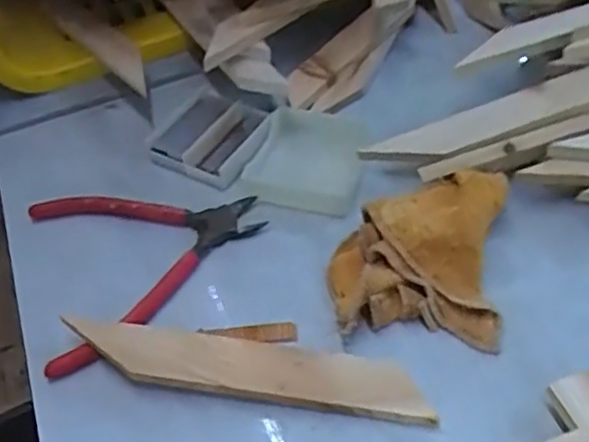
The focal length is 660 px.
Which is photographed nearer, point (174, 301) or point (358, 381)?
point (358, 381)

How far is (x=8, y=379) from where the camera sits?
25.27 inches

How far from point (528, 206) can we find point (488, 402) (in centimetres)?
13.1

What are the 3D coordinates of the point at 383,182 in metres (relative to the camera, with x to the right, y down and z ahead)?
(0.058, -0.025, 0.429)

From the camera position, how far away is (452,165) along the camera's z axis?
39.1cm

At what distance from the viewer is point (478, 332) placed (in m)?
0.344

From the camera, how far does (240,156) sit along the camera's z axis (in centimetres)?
43.9

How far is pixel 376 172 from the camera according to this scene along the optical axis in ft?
1.425

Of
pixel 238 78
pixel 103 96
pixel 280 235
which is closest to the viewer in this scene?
pixel 280 235

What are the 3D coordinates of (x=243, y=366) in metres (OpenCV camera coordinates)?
(-0.025, 0.072, 0.326)

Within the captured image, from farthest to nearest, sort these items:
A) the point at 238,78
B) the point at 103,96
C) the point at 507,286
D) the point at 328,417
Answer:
1. the point at 103,96
2. the point at 238,78
3. the point at 507,286
4. the point at 328,417

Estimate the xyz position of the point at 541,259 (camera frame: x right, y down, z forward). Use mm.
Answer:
(141, 22, 375)

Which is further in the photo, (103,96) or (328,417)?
(103,96)

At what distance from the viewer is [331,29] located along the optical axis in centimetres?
52.4

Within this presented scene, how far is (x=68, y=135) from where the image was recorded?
0.507 metres

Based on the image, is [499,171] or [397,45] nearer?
[499,171]

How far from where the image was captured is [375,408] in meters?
0.316

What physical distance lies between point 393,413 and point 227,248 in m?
0.146

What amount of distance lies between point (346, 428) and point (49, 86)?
0.384 m

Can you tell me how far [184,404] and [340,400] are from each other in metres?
0.081

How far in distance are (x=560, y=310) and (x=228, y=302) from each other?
183mm

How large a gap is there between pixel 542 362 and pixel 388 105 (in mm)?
231

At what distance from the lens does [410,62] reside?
1.740ft
